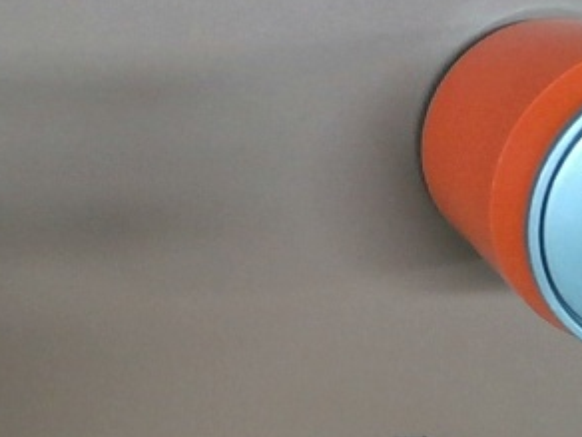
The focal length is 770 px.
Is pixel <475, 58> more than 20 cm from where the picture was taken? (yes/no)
Yes.

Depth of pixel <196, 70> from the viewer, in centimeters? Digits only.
57

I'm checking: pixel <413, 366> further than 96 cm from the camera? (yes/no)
No.

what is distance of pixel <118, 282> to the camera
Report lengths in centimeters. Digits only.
62

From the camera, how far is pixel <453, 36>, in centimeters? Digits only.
58

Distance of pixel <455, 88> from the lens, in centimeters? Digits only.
54

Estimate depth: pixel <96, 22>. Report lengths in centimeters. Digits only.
56

